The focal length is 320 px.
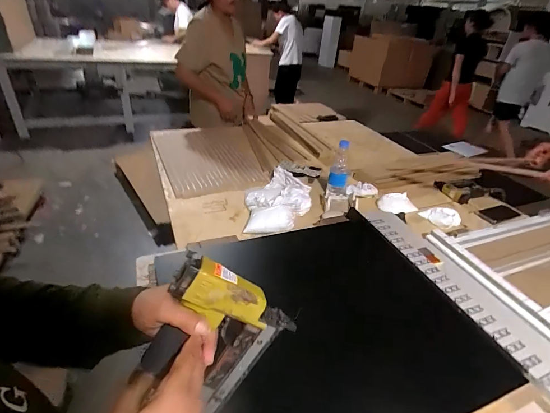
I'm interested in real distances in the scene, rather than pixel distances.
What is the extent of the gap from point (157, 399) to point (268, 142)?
1416mm

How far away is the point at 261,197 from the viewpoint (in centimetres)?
102.4

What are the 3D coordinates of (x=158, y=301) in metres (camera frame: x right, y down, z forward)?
(-0.124, 0.101, 0.338)

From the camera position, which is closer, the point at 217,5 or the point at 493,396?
the point at 493,396

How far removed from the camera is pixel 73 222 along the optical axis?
2.213m

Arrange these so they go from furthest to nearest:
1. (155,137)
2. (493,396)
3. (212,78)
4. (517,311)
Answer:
(212,78) → (155,137) → (517,311) → (493,396)

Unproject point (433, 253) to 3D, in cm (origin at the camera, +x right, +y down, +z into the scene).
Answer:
(43.7, 12.9, 87.1)

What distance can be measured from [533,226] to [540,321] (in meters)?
0.499

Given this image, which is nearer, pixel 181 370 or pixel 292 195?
pixel 181 370

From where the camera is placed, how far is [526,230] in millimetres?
1034

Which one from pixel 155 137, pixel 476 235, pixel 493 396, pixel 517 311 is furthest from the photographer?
pixel 155 137

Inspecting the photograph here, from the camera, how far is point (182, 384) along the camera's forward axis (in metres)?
0.293

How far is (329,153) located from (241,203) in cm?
55.0

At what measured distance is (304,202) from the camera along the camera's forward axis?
3.331 ft

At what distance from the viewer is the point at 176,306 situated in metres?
0.335

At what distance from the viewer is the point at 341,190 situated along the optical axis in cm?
114.1

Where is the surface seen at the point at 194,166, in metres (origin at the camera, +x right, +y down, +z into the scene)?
(-0.338, -0.170, 1.326)

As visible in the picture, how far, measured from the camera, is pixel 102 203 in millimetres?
2386

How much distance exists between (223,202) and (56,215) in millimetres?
1779

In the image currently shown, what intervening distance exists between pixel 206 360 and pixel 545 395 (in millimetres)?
600

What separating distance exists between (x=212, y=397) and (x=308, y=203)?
2.342ft

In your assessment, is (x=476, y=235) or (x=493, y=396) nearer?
(x=493, y=396)

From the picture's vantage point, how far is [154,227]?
81.33 inches
